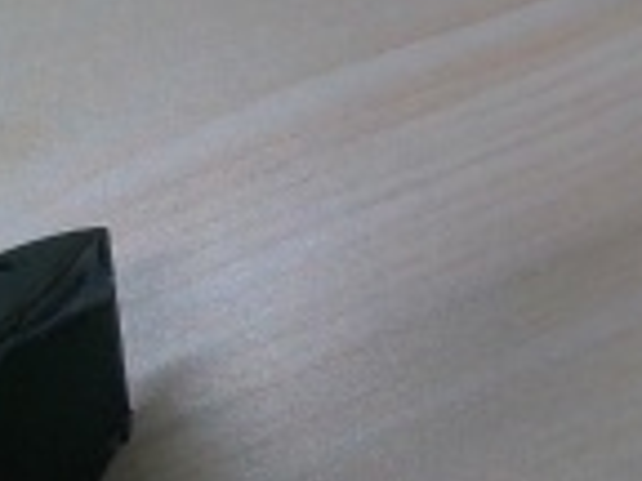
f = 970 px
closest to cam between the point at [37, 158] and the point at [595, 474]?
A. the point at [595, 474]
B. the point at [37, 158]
A
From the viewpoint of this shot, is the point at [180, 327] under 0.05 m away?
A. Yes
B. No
B
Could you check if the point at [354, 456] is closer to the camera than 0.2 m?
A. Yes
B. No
A
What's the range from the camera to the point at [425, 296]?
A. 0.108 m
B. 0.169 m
A
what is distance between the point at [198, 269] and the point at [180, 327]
0.007 m.
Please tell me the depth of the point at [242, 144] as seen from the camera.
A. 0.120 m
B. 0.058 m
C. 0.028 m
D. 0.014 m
A
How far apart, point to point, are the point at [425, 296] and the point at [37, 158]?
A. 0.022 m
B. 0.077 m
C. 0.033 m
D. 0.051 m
D
